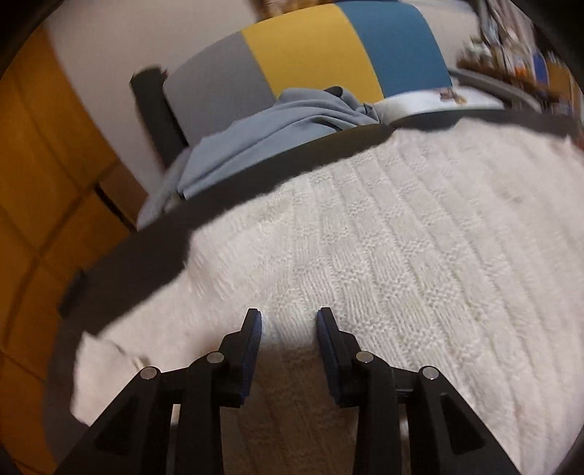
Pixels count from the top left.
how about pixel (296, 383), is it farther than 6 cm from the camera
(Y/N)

Y

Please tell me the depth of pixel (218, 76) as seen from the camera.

61.1 cm

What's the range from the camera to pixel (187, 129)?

74.3 cm

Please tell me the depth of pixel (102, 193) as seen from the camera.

76.4 cm

